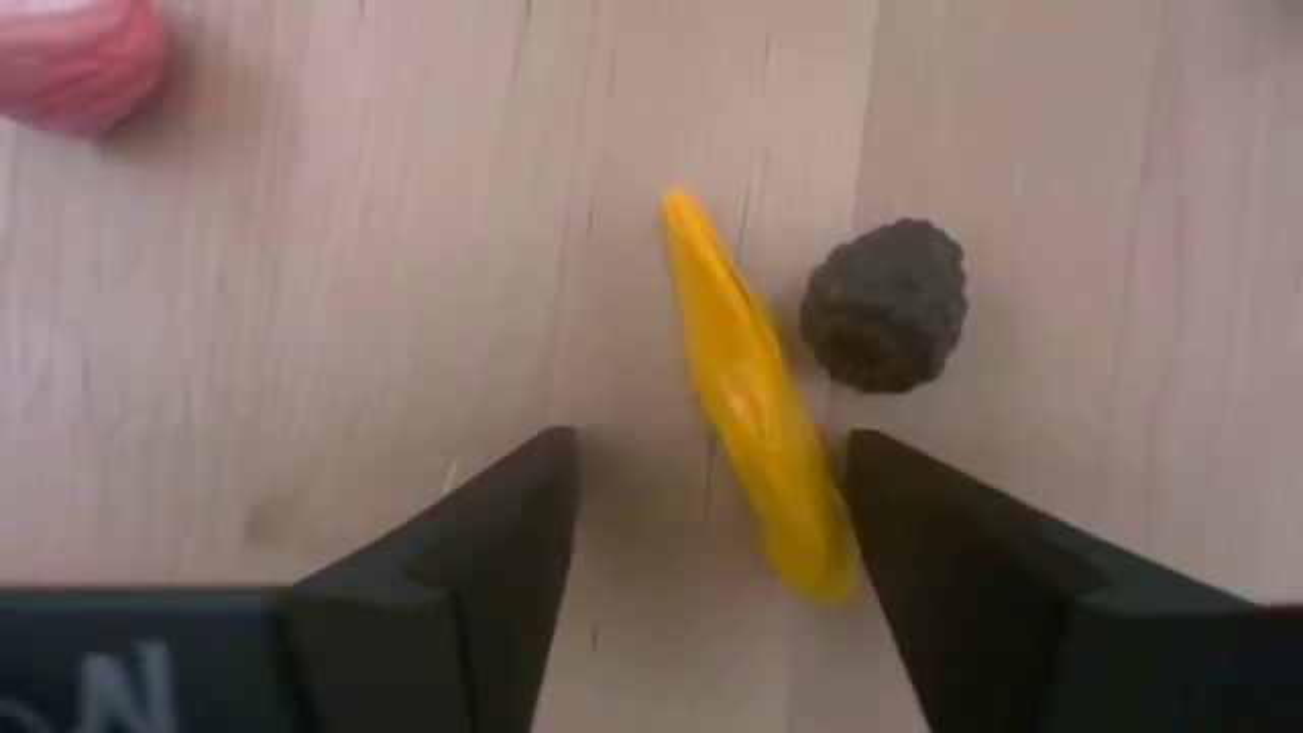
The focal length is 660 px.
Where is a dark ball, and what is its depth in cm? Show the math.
Position in the image: (884, 304)
Endpoints: (801, 306), (966, 306)
Size in pixels = 966 - 801 = 165 px
Real size ~ 2.3 cm
Depth = focal length * real size / size in pixels = 660 * 2.3 / 165 = 9.2 cm
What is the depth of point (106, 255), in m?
0.106
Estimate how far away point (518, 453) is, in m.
0.094
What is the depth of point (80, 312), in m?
0.106
